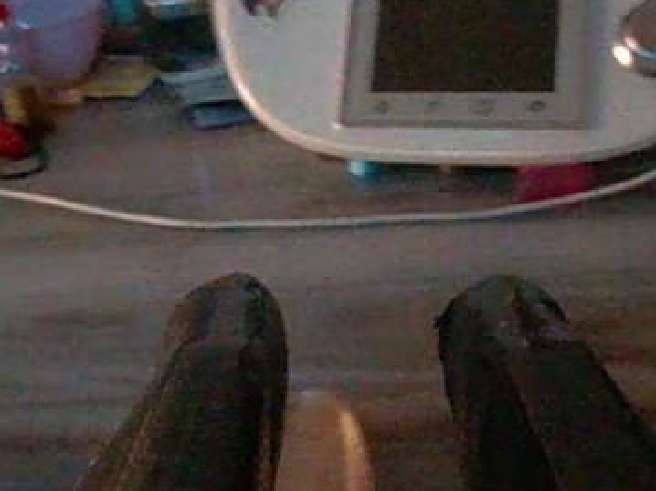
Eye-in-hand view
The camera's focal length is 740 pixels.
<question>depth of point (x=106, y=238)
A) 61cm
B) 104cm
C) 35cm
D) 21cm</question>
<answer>C) 35cm</answer>
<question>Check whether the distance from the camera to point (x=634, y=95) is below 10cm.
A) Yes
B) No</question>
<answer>B) No</answer>
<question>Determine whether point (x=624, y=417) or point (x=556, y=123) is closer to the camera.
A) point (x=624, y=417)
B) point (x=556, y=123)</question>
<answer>A) point (x=624, y=417)</answer>
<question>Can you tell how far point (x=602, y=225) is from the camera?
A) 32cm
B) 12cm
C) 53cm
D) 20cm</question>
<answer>A) 32cm</answer>
